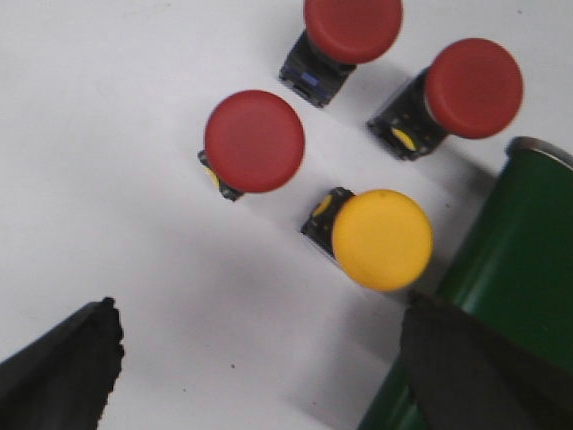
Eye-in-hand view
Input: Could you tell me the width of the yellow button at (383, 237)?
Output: 1.5 in
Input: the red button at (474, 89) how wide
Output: 1.5 in
